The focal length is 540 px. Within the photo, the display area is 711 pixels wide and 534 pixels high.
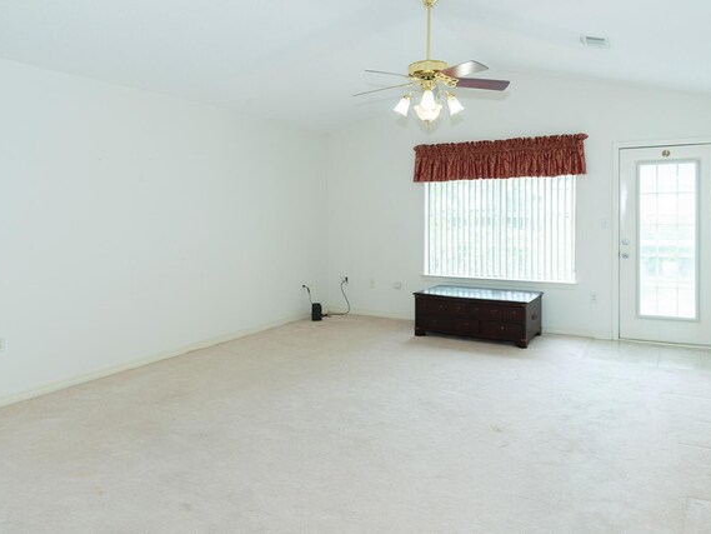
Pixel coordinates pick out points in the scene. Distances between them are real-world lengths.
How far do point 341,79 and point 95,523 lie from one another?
4600 millimetres

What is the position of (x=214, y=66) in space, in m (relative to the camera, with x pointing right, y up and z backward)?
(-1.23, 1.74, -4.72)

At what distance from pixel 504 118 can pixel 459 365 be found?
3074 mm

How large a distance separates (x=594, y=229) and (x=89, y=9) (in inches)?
199

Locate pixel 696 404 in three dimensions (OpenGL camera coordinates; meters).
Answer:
(2.41, -0.97, -3.76)

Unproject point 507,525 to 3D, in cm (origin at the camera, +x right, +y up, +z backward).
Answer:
(66, -112, -233)

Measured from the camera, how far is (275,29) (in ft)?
14.0

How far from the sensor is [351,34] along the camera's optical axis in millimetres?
4658

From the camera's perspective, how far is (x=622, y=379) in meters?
4.37

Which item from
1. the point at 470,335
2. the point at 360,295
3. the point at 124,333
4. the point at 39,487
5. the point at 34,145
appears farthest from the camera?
the point at 360,295

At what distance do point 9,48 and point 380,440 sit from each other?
3.66m

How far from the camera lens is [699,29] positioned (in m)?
3.44

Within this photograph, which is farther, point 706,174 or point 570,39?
point 706,174

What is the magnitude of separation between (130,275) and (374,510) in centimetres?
339

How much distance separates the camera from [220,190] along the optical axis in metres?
5.83

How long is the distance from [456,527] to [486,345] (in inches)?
134

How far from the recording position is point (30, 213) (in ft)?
13.6

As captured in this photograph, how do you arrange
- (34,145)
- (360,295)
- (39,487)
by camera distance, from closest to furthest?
(39,487) → (34,145) → (360,295)

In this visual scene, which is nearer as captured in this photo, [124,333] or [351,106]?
[124,333]

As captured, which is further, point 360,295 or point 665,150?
point 360,295

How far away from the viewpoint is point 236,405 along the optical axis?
12.8 ft

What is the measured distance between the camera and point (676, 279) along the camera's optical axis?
5402 millimetres

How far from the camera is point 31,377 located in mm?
4179
